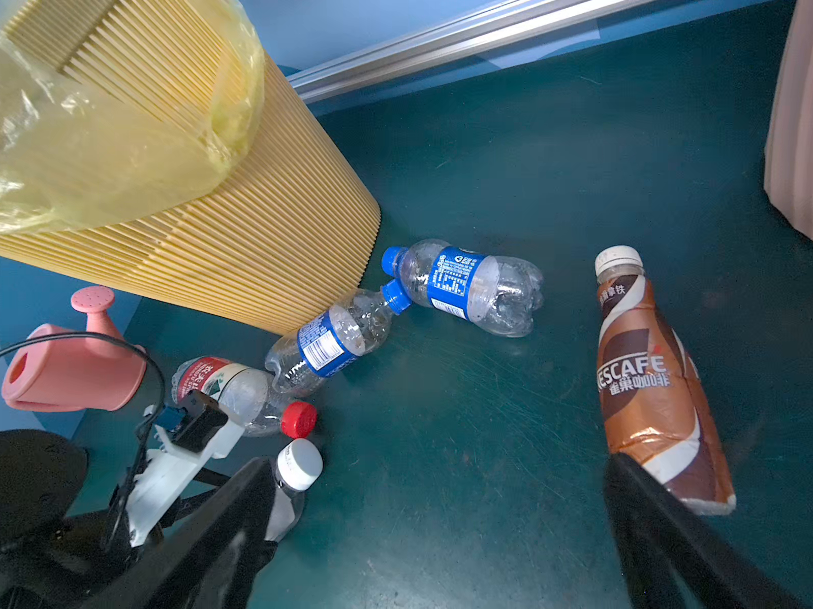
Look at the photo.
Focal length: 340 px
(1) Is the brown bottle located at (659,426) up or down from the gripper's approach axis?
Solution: down
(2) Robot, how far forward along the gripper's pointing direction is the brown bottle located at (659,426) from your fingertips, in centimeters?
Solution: 7.3
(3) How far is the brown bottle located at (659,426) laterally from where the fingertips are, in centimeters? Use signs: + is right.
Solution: +13.1
